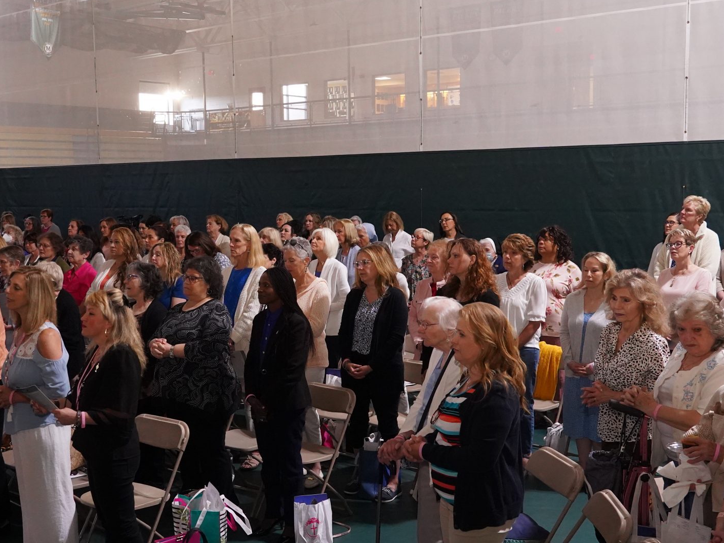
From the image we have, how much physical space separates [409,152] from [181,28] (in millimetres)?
5162

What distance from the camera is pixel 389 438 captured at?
214 inches

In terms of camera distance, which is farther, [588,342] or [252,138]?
[252,138]

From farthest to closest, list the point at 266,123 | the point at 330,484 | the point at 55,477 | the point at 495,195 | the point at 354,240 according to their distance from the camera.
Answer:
the point at 266,123 → the point at 495,195 → the point at 354,240 → the point at 330,484 → the point at 55,477

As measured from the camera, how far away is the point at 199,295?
482 cm

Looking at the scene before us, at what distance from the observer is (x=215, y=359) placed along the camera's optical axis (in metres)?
4.77

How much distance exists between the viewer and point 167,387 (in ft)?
15.6

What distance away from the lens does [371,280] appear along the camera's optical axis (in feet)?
18.1

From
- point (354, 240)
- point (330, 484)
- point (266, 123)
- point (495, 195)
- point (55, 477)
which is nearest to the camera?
point (55, 477)

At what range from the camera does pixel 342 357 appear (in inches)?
220

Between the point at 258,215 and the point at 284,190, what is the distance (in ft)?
2.26

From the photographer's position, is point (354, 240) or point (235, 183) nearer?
point (354, 240)

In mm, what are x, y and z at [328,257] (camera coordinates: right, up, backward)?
(-295, 122, -6979)

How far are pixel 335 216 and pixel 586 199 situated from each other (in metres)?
3.80

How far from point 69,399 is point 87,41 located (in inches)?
480

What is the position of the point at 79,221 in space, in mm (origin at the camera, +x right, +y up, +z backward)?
(-5426, 966, -15283)

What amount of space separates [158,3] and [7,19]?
4.72 m

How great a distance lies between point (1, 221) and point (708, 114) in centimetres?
1256

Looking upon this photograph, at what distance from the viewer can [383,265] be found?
544 cm

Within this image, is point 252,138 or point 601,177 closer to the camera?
point 601,177

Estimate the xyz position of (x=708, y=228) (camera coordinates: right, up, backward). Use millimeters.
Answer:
(3506, 434, -8583)

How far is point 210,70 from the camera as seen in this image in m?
13.4

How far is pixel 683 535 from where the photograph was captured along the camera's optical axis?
3.21m
